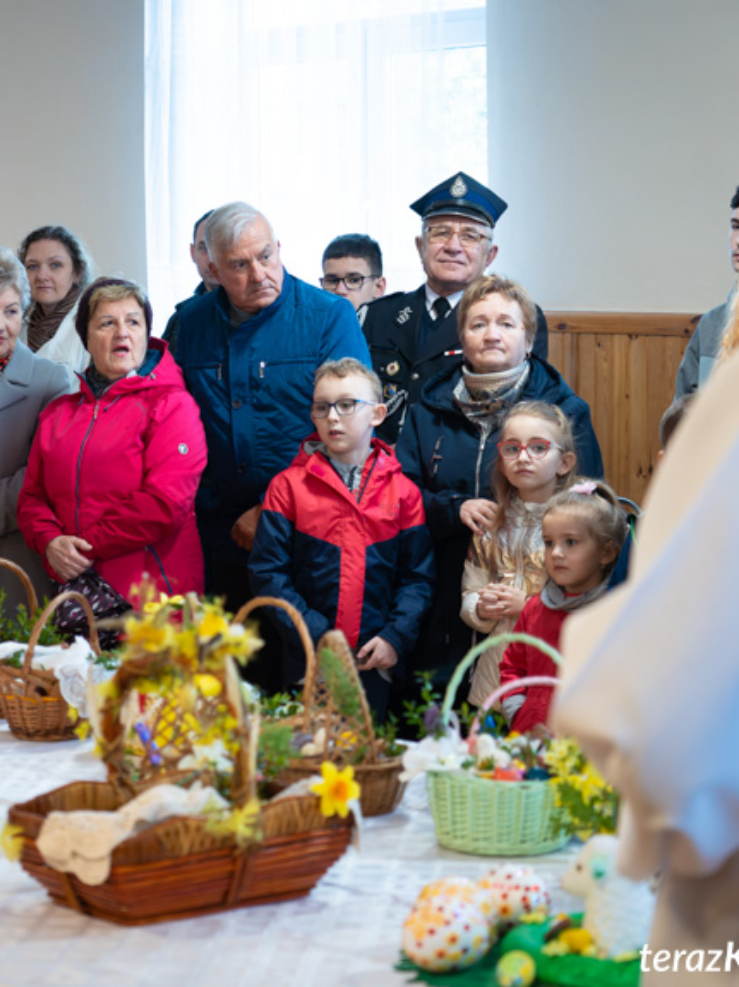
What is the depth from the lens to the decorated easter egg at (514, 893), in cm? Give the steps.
Edge pixels: (478, 885), (545, 885)
True span across the line of sight ≈ 7.6 cm
Span in the image = 545 - 478 = 67 px
Focal length ≈ 1510 px
Depth = focal length · true span / span in the image = 1510 · 7.6 / 67 = 171.3 cm
